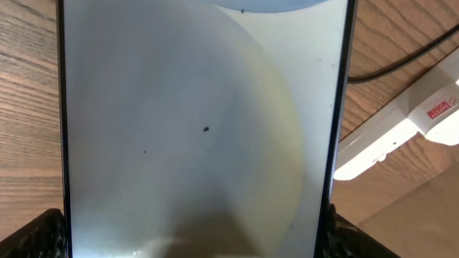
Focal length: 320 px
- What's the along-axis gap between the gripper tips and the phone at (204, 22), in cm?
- Roughly 0.7 centimeters
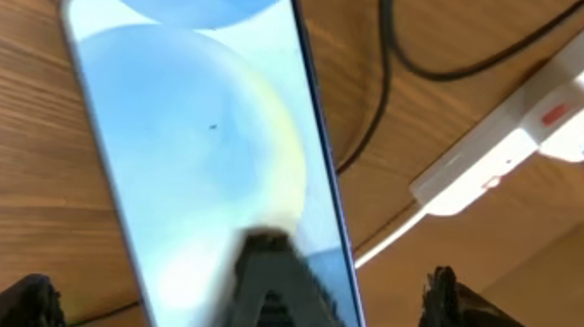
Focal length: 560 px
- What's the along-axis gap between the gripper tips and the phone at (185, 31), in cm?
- Roughly 9.6 centimeters
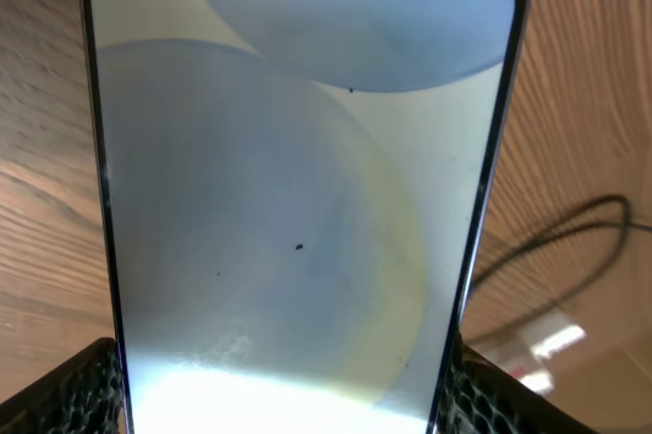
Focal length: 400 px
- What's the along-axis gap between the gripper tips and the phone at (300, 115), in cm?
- Roughly 0.6 centimeters
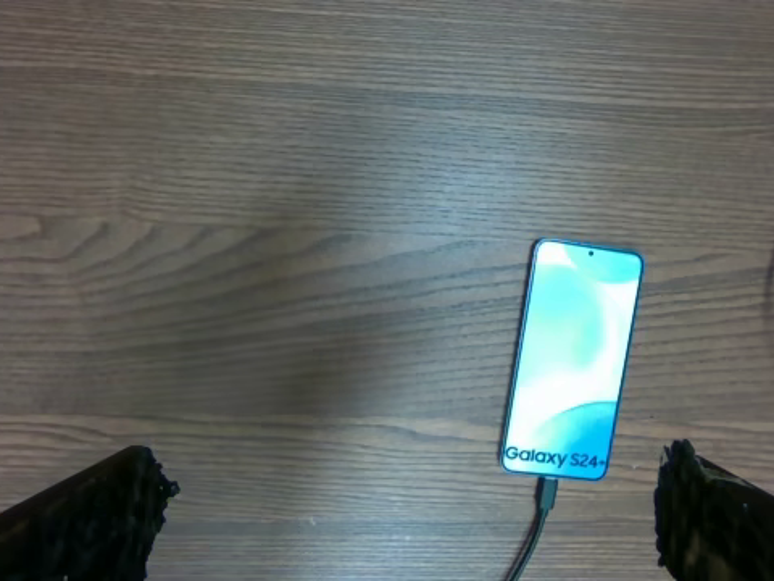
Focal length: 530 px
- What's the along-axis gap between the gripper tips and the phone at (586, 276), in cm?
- Roughly 24.2 centimeters
